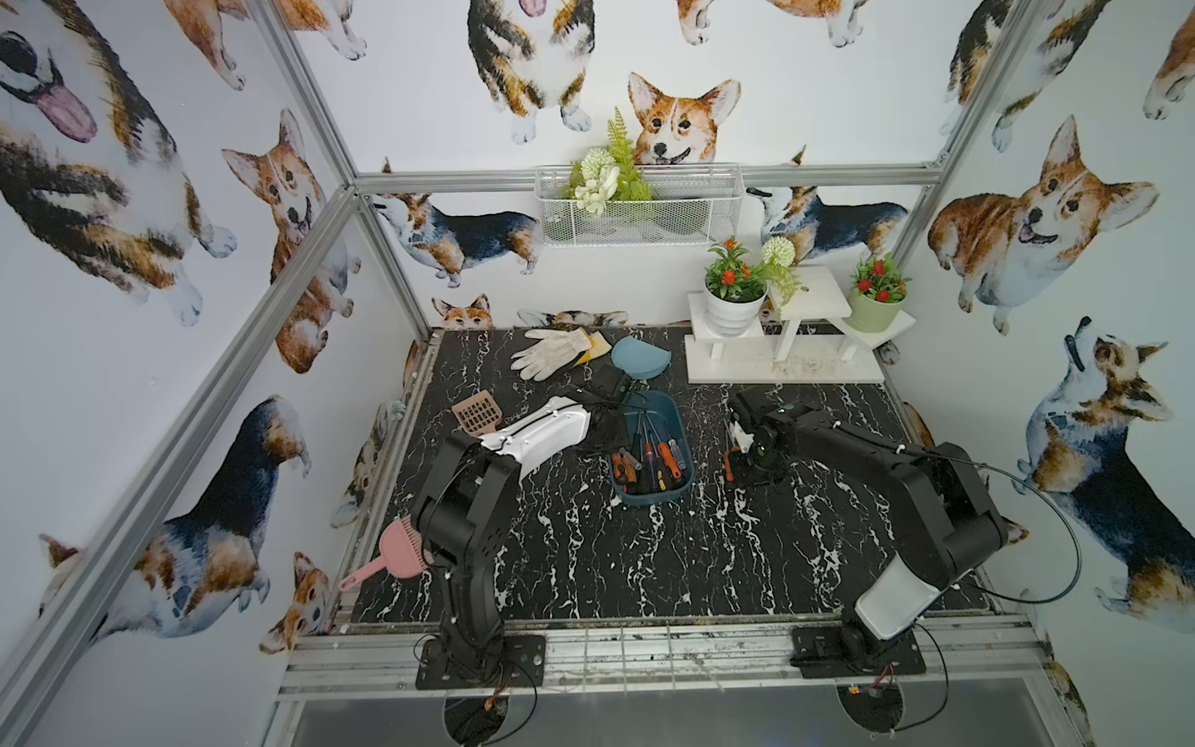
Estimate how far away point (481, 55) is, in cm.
79.4
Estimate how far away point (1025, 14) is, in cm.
74.2
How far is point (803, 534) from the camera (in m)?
0.89
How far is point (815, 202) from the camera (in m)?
1.02
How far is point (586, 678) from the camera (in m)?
0.74
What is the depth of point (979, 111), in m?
0.85
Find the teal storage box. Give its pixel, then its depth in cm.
(668, 416), 101.7 cm
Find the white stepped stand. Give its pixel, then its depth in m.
(806, 337), 1.235 m
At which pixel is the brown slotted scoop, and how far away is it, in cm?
(479, 414), 107.2 cm
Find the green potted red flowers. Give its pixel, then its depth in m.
(877, 298), 0.941 m
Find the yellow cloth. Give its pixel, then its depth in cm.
(598, 346), 119.1 cm
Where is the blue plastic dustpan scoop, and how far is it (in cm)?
(638, 359), 117.5 cm
